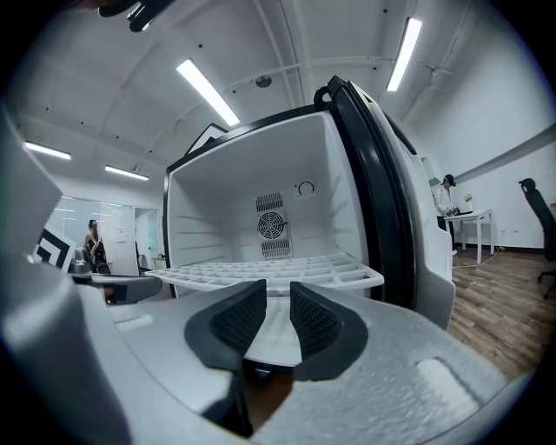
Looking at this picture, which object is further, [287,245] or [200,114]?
[200,114]

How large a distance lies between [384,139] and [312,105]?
0.136 meters

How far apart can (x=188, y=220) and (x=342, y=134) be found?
0.373 metres

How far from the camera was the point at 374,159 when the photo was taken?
0.376ft

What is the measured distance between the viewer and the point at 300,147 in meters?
0.240

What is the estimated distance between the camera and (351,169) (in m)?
0.153

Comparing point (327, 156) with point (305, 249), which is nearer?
point (327, 156)

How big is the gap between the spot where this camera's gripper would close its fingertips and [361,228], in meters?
0.122

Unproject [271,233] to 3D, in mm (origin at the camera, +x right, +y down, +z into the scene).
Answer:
(-20, 48, 389)

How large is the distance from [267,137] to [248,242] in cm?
30.8

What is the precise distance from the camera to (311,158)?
0.274 m

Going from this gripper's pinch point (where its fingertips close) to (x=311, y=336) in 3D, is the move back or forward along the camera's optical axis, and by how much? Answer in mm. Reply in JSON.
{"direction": "back", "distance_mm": 34}

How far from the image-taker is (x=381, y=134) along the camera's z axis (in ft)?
0.349

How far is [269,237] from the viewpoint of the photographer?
390mm

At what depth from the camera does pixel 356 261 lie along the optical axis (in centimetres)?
15.2

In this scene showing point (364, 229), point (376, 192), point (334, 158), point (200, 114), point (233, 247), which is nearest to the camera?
point (376, 192)

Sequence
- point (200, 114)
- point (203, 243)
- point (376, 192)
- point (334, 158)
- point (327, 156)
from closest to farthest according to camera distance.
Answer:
1. point (376, 192)
2. point (334, 158)
3. point (327, 156)
4. point (203, 243)
5. point (200, 114)

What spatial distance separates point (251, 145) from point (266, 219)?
221mm

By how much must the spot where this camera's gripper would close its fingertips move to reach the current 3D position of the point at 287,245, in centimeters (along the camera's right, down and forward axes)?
(3.3, 2.8, 26.7)

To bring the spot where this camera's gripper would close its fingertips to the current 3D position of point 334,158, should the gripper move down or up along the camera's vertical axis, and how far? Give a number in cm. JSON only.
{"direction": "up", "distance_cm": 14.3}

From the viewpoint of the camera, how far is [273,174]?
338 millimetres

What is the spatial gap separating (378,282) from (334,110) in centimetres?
23.4

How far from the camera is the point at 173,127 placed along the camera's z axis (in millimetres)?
1699

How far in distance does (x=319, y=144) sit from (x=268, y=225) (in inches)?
10.15

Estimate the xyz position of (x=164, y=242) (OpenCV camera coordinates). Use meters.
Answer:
(-0.263, 0.057, 0.246)

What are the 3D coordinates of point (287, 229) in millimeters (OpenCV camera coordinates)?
(26, 33, 377)

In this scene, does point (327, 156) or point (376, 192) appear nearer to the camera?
point (376, 192)
